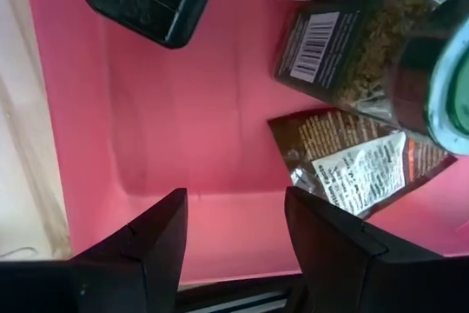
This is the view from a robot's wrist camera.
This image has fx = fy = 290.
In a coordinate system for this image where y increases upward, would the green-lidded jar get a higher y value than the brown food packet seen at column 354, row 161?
yes

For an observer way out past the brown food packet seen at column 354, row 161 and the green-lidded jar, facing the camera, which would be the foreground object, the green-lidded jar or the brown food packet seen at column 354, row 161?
the brown food packet

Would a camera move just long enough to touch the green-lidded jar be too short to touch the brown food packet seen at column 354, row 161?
yes

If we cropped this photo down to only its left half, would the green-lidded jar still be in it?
no

